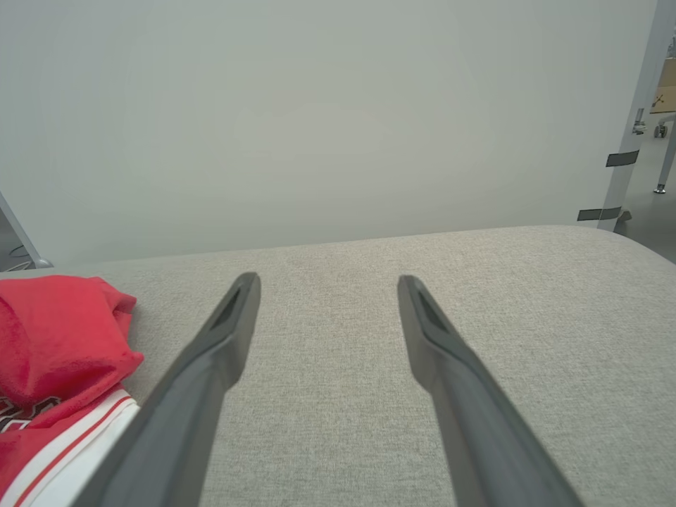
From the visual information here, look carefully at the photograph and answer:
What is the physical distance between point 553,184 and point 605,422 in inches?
18.43

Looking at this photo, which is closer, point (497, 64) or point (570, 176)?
point (497, 64)

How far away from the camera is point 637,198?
1370mm

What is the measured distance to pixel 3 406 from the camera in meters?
0.215

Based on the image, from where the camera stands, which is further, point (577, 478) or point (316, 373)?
point (316, 373)

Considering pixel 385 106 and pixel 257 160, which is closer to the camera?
pixel 385 106

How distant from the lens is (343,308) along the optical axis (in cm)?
31.5

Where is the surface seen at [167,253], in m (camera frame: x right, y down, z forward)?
(-0.367, 0.000, 0.717)

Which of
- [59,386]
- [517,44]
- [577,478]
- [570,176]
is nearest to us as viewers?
[577,478]

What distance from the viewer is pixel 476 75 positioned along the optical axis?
50.2 centimetres

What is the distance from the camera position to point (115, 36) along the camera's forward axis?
1.657 ft

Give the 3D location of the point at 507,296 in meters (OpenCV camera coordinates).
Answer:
(0.151, 0.038, 0.315)

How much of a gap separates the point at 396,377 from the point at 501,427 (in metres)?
0.191

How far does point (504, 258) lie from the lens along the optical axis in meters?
0.374

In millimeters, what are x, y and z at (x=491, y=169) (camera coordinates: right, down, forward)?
(248, -136, 572)

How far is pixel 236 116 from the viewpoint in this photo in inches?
21.94

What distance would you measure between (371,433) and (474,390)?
163 mm

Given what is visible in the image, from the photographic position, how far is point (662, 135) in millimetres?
1902

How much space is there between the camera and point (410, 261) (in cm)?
38.2

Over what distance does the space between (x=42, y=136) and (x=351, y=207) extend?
1.974ft

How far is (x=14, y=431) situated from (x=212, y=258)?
0.269 metres

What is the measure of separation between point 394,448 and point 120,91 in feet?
2.152

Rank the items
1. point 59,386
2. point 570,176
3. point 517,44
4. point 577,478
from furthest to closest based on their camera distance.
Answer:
point 570,176, point 517,44, point 59,386, point 577,478
